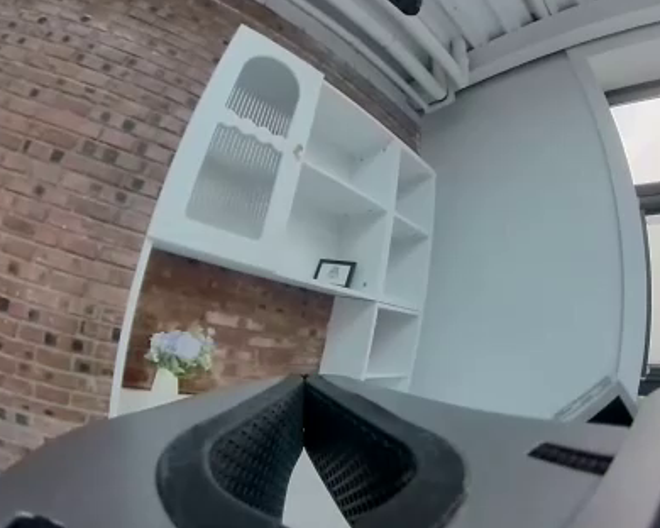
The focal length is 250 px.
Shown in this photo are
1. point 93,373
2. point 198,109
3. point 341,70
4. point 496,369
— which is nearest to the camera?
point 198,109

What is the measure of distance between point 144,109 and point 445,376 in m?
1.620

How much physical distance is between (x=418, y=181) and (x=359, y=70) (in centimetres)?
79.6

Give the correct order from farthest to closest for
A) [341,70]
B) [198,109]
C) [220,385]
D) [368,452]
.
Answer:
[341,70], [220,385], [198,109], [368,452]

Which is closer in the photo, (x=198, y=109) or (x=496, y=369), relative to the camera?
(x=198, y=109)

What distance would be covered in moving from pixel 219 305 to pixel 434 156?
1.474 m

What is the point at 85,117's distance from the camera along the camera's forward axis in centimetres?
50.0

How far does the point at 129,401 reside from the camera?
0.540 metres

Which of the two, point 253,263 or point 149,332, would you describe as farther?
point 149,332

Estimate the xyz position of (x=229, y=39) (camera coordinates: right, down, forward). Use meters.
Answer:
(-0.396, -0.930, 0.782)

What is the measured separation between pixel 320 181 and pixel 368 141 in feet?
1.208

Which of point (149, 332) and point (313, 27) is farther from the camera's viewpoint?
point (313, 27)

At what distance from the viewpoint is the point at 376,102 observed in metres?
1.351

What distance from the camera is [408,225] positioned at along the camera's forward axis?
985mm

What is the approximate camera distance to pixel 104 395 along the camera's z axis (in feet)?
1.834

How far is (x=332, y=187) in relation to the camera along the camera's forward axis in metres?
0.777

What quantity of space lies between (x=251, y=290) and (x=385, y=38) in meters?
1.321

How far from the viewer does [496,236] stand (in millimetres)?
1116

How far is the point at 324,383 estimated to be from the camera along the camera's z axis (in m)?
0.103

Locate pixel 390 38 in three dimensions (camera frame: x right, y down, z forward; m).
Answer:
(0.323, -1.092, 0.980)

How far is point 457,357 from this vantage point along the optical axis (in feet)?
3.644

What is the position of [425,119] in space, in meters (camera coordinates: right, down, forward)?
(0.686, -0.994, 1.590)

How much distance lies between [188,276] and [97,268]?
0.914ft
